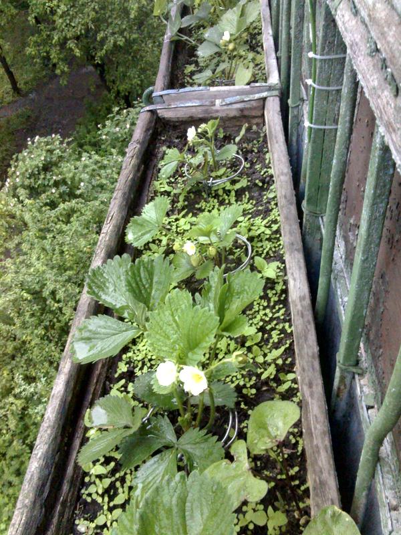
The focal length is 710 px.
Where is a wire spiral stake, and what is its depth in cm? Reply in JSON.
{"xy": [247, 257], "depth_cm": 99.7}
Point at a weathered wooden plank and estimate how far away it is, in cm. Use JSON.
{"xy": [301, 324], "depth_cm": 83.7}
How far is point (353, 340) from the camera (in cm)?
70.5
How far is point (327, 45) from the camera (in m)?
0.786
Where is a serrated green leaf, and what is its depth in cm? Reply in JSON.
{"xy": [130, 284], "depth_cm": 75.3}
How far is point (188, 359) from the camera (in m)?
0.675
